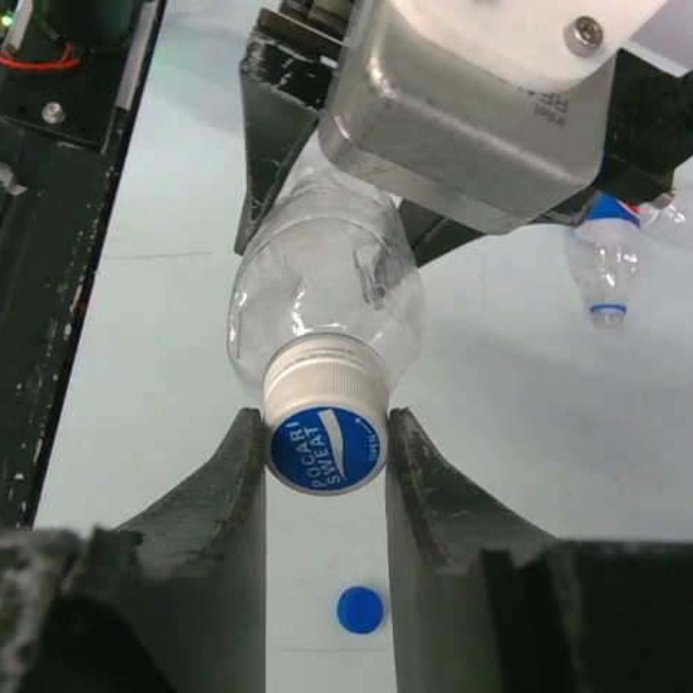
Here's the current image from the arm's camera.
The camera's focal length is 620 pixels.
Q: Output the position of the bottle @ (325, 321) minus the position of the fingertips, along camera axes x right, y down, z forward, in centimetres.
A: -0.1, -2.5, 1.2
